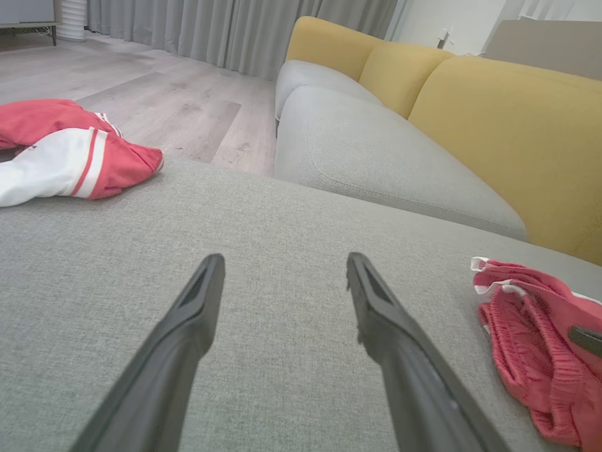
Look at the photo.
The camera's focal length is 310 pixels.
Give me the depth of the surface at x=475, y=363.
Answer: approximately 24.4 cm
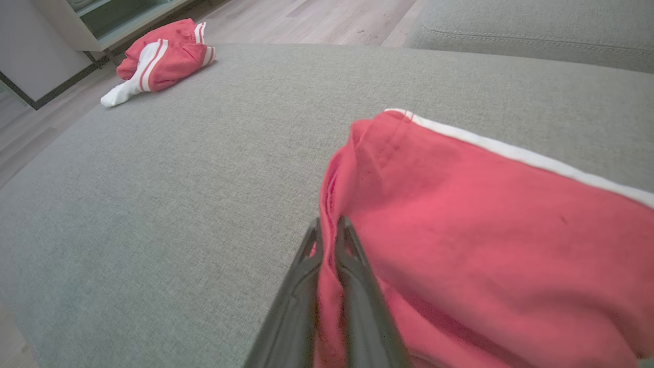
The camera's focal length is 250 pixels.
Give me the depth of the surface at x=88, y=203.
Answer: approximately 25.1 cm
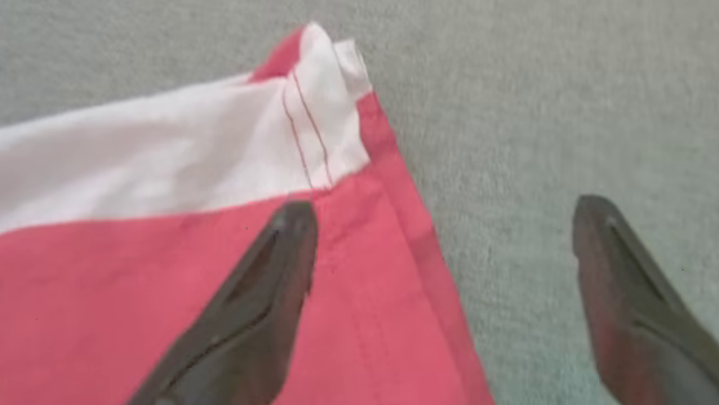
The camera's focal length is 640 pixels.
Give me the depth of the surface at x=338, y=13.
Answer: approximately 21.1 cm
